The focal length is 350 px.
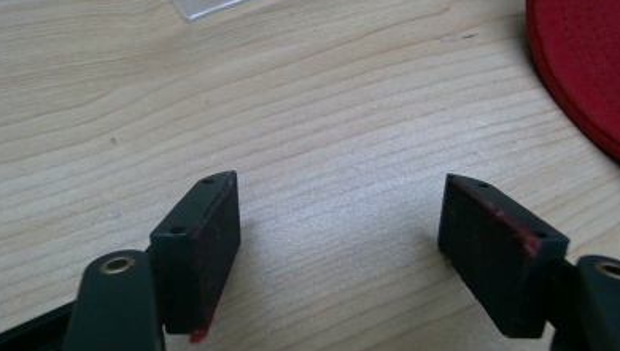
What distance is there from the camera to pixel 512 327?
0.08 m

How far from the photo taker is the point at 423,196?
0.546ft

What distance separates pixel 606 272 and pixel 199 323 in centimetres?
8.6

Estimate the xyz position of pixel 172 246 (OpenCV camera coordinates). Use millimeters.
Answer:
(-28, 14, 69)

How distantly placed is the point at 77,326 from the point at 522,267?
3.42 inches

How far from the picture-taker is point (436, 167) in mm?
174

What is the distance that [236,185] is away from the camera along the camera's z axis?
0.363ft

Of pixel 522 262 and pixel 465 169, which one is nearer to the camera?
pixel 522 262

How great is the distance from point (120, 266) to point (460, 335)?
0.13m

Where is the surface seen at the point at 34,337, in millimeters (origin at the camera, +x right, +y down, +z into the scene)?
(-51, 30, 62)

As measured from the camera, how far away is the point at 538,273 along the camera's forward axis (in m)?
0.08

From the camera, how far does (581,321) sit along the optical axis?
0.06m

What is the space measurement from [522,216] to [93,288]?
0.09 metres

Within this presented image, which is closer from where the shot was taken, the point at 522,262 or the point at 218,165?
the point at 522,262

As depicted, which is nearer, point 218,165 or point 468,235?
point 468,235

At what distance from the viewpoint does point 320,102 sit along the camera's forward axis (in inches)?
7.34

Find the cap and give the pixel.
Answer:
[598, 59]

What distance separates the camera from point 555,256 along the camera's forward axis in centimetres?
7.4
